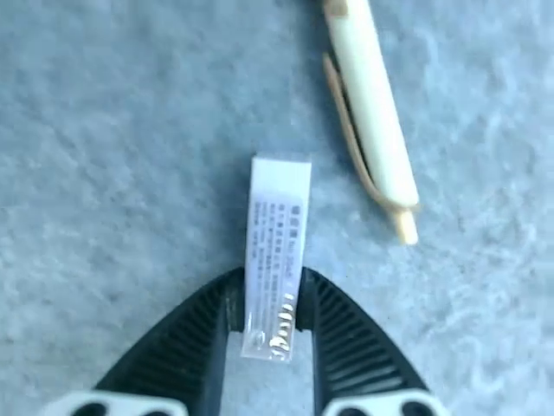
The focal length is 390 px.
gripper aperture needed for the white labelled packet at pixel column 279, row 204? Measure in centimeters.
The white labelled packet at pixel column 279, row 204 measures 1.6 cm across.
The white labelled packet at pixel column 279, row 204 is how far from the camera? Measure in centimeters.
The camera sees the white labelled packet at pixel column 279, row 204 at a depth of 9.9 cm.
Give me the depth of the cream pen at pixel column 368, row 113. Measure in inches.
The range from the camera to the cream pen at pixel column 368, row 113 is 3.9 in.
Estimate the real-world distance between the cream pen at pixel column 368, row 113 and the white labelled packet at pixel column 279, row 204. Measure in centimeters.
The distance from the cream pen at pixel column 368, row 113 to the white labelled packet at pixel column 279, row 204 is 3.2 cm.
